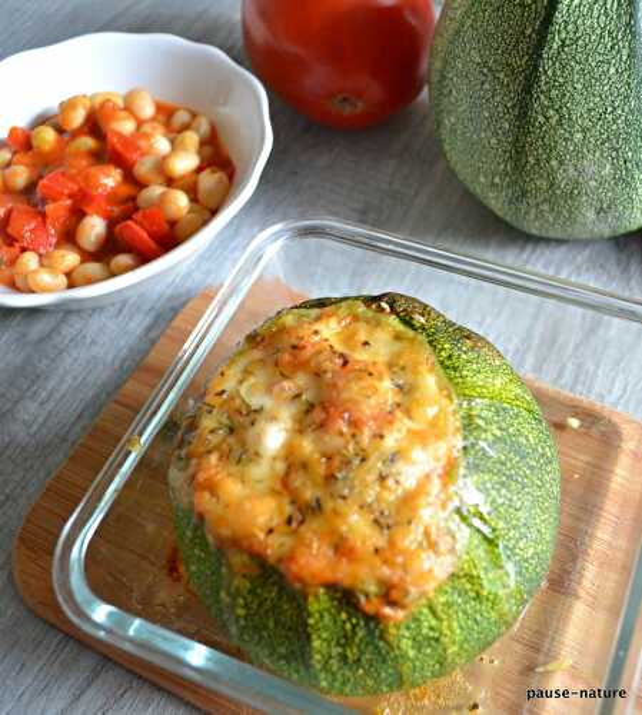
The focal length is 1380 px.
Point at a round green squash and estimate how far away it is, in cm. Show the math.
Location: (479, 522)
Endpoints: (270, 668), (542, 419)
Apparent size = √((542 - 270)² + (668 - 419)²) = 369 px
Physical size ≈ 9.1 cm
Depth = focal length · physical size / apparent size = 1380 · 9.1 / 369 = 34.0 cm
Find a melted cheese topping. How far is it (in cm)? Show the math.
Location: (333, 455)
Endpoints: (279, 318), (396, 618)
Apparent size = √((396 - 279)² + (618 - 318)²) = 322 px
Physical size ≈ 7.9 cm
Depth = focal length · physical size / apparent size = 1380 · 7.9 / 322 = 33.9 cm
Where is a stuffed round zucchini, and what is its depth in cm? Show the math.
Location: (365, 494)
Endpoints: (351, 694), (379, 296)
Apparent size = √((379 - 351)² + (694 - 296)²) = 399 px
Physical size ≈ 9.8 cm
Depth = focal length · physical size / apparent size = 1380 · 9.8 / 399 = 33.9 cm
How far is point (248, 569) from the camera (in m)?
0.335
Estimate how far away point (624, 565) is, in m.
0.381
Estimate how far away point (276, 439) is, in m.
0.344
